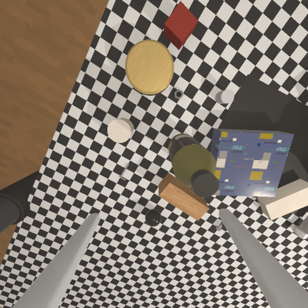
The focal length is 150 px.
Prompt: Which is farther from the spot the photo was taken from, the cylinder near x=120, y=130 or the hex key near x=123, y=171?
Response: Probably the hex key.

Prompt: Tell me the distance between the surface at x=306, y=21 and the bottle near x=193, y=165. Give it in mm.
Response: I'd say 342 millimeters.

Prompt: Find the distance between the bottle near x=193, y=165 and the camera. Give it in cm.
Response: Close to 18.6 centimeters.

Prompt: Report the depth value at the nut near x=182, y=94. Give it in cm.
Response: 28.7 centimeters from the camera.

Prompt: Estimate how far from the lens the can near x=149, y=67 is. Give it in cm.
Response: It's roughly 25.1 centimeters from the lens.

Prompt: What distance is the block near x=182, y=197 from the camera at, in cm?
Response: The block near x=182, y=197 sits about 30.9 centimeters away.

